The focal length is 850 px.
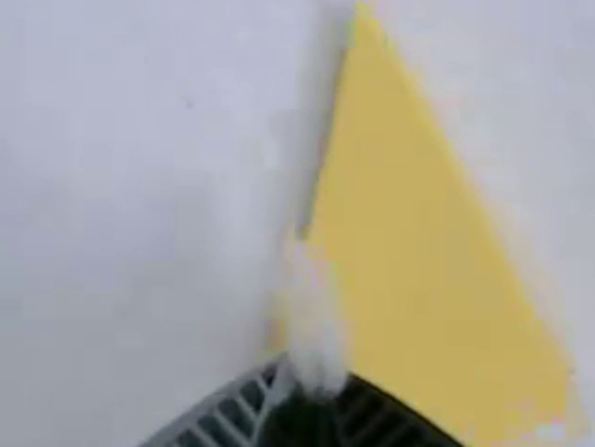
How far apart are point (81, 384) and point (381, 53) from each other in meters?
0.076

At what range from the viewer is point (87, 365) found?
0.149m

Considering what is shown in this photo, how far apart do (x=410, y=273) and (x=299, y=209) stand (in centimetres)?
2.2

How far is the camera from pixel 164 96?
134 mm

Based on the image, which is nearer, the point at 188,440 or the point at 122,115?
the point at 188,440

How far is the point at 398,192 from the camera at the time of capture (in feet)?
0.460

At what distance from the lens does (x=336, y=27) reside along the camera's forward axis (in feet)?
0.426

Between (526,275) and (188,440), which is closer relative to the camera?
(188,440)

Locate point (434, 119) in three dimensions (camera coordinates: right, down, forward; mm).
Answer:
(22, -17, 134)

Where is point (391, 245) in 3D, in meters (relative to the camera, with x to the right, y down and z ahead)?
(0.016, 0.004, 0.143)

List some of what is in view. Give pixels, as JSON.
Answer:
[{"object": "yellow triangle", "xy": [421, 256]}]

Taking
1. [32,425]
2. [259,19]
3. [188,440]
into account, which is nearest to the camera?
[188,440]

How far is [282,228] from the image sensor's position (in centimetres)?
14.2

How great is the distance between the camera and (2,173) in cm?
14.3

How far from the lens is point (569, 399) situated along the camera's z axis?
5.78 inches

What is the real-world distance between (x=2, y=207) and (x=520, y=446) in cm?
9.8

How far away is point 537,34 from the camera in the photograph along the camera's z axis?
126mm

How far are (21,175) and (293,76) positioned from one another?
0.048 meters
